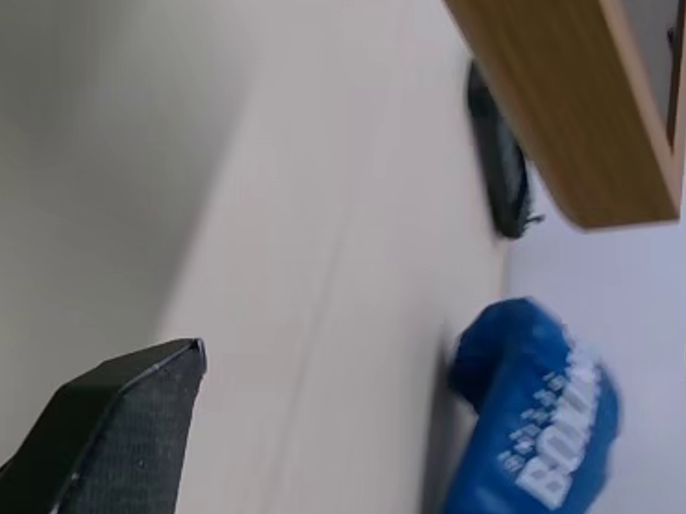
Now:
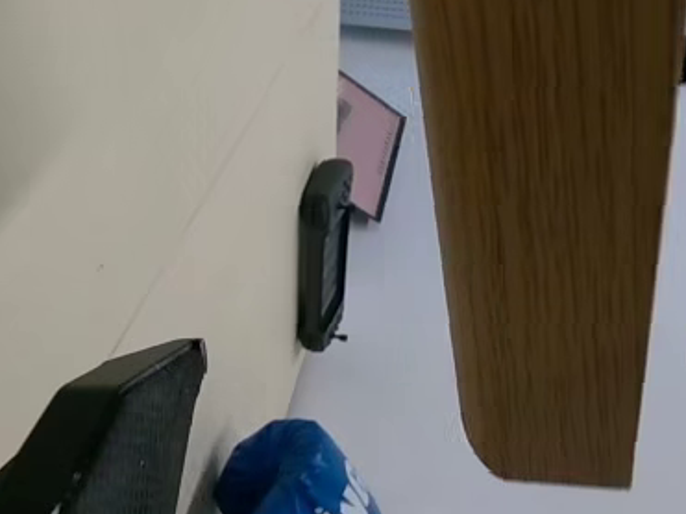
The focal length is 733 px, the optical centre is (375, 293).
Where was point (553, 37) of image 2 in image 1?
moved
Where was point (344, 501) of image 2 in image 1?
[569, 366]
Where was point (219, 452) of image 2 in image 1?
[445, 345]
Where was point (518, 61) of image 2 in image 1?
moved
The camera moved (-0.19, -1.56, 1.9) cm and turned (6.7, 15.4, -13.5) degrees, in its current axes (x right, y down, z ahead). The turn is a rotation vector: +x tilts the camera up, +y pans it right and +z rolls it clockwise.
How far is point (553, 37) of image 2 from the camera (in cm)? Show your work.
Match in image 1: it moved, so can't triangulate
Depth ≈ 8.6 cm
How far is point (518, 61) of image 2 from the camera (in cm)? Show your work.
Match in image 1: it moved, so can't triangulate
Depth ≈ 8.7 cm
